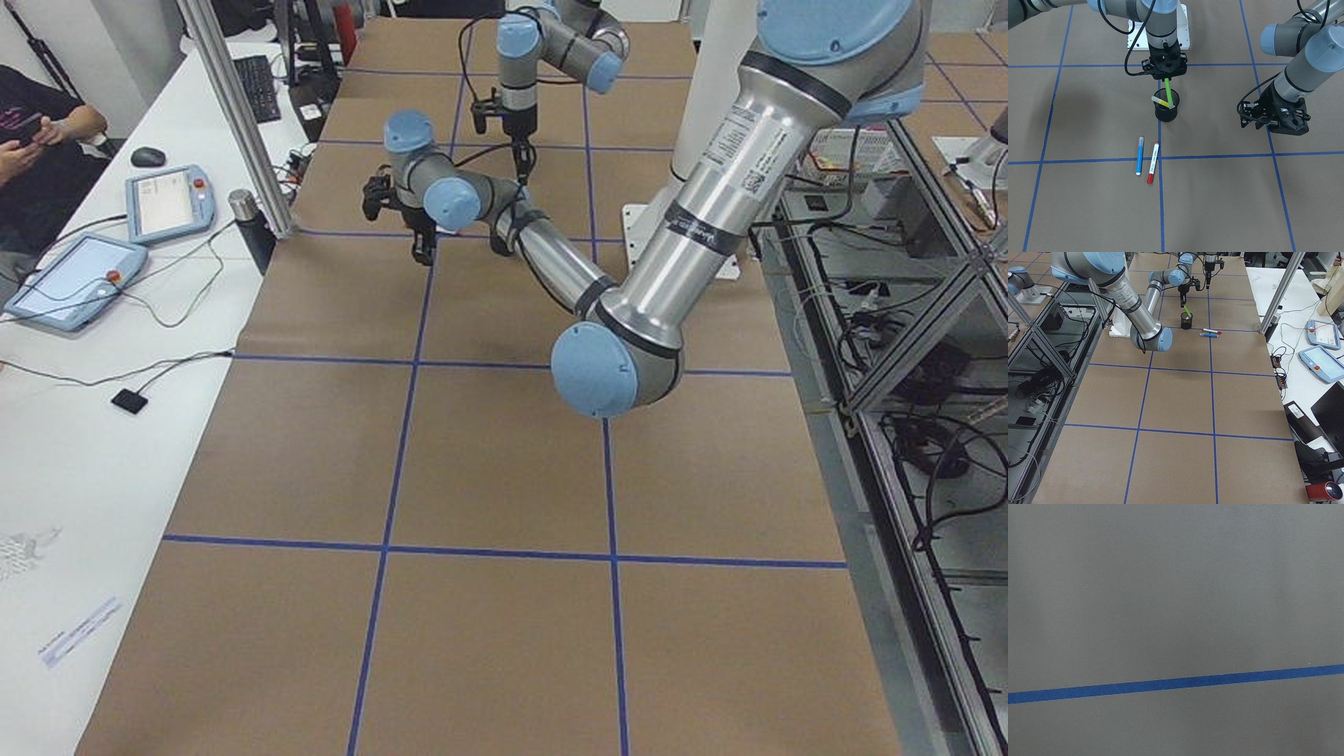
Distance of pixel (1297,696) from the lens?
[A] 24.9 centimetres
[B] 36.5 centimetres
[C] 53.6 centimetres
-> [B] 36.5 centimetres
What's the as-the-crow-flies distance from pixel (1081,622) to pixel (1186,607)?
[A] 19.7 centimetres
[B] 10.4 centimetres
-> [B] 10.4 centimetres
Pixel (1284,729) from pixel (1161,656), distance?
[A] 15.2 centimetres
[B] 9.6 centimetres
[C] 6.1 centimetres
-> [A] 15.2 centimetres
